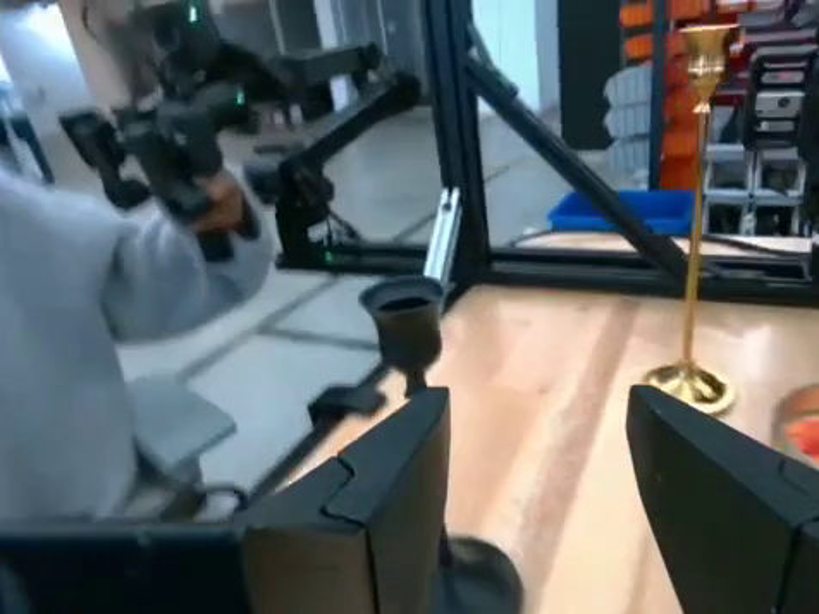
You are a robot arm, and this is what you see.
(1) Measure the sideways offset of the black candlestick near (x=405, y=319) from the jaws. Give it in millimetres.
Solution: For the black candlestick near (x=405, y=319): 38 millimetres left.
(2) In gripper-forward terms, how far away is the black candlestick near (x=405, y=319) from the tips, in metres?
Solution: Approximately 0.089 metres.
